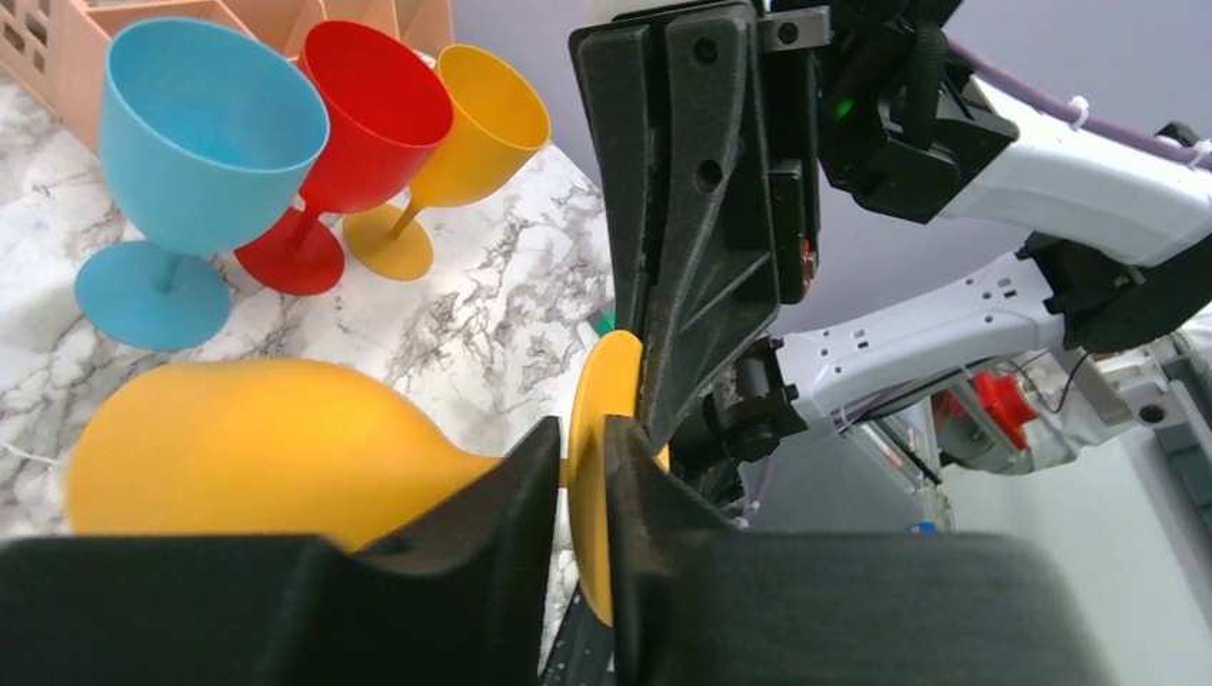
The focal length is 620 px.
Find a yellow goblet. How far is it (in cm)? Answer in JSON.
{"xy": [478, 170], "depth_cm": 40.2}
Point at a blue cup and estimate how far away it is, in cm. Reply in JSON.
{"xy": [212, 107], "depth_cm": 30.0}
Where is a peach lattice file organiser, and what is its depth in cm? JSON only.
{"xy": [60, 32], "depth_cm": 33.4}
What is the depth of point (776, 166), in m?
0.20
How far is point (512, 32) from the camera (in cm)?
71.1
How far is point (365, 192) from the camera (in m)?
0.35
